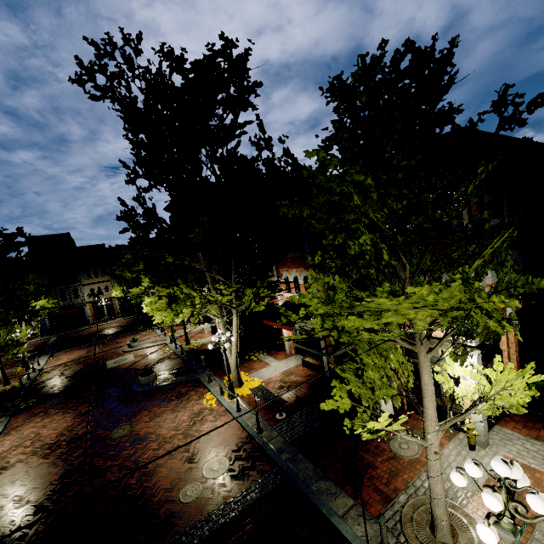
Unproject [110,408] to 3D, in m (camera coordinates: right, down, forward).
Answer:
(-9.10, 7.67, 15.29)

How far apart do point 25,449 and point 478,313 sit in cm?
1870

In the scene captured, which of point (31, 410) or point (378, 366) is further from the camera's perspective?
point (31, 410)

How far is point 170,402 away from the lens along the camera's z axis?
14.9 metres

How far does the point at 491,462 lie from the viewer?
4.10 m

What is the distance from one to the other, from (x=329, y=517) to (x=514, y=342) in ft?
28.6

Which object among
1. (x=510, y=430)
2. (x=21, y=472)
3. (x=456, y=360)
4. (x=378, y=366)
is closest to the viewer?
(x=456, y=360)

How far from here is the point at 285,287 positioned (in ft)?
57.8

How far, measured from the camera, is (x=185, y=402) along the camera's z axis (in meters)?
14.6

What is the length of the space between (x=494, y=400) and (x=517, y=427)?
5.81 metres

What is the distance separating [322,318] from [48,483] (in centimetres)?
1268

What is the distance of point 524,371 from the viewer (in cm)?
569

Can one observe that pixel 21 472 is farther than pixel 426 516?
Yes

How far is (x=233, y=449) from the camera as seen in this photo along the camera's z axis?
416 inches

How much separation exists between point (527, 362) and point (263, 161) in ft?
44.6

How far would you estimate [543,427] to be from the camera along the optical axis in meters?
9.09

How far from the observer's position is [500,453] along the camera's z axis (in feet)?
27.3

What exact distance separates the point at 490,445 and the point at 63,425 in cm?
1894

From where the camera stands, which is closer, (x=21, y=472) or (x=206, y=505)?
(x=206, y=505)

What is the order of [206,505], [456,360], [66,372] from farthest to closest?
[66,372]
[206,505]
[456,360]

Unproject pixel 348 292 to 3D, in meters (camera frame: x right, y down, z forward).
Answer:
(1.47, 0.40, 5.25)

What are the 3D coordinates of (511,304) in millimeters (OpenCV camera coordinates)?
(2979, 407, 3387)

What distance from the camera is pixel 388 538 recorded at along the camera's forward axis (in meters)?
6.54
